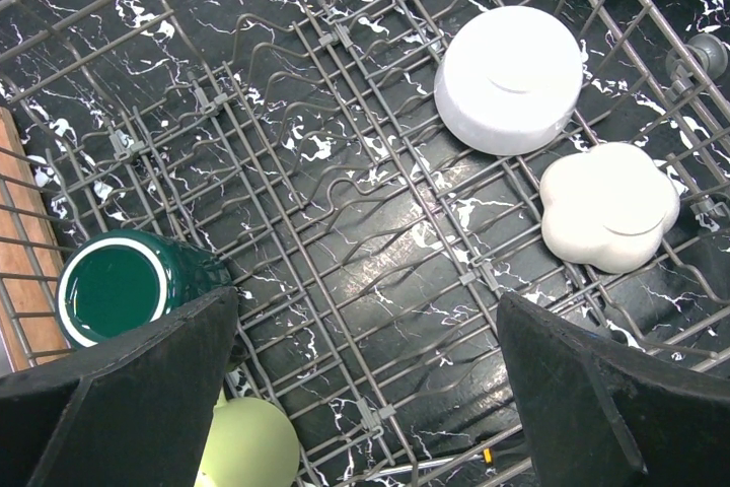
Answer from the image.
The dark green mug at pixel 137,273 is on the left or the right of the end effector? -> left
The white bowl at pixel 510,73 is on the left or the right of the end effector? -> right
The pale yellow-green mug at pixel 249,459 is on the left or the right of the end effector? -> left
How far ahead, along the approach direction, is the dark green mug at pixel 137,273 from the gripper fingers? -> 76 mm
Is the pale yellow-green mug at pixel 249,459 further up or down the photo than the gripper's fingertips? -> down
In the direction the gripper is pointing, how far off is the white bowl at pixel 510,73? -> 197 mm
